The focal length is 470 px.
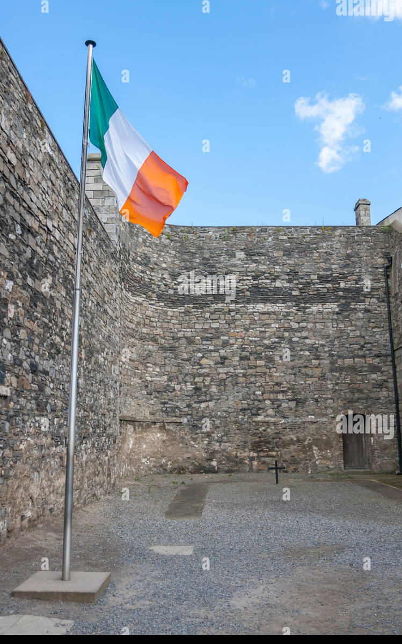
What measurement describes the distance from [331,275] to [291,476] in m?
6.05

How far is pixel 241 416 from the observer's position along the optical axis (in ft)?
44.1

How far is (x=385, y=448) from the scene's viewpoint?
44.4 feet

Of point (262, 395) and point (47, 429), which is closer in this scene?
point (47, 429)

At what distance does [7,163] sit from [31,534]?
4575 mm

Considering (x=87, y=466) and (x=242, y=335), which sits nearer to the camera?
(x=87, y=466)

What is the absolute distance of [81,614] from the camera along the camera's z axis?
3.63 m

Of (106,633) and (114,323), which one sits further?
(114,323)

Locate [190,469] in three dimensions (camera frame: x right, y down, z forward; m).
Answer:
(-0.28, 4.08, 13.14)

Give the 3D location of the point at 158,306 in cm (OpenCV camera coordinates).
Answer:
(-126, -47, 1381)

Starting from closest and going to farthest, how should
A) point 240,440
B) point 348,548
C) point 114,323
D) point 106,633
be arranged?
1. point 106,633
2. point 348,548
3. point 114,323
4. point 240,440

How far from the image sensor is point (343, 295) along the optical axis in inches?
564

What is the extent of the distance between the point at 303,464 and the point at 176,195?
31.8 feet

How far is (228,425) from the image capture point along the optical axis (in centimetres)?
1341

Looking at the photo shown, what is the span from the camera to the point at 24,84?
6169 millimetres

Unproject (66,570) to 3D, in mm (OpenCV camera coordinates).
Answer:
(-1184, 2191, 4205)

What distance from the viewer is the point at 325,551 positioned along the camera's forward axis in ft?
18.5

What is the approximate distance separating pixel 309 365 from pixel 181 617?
10772 mm

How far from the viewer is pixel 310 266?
1452 centimetres

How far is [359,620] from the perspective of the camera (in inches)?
140

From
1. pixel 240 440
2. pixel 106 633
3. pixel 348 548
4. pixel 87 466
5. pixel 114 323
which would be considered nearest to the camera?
pixel 106 633

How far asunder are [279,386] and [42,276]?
8685 mm

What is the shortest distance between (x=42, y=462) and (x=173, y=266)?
872 cm
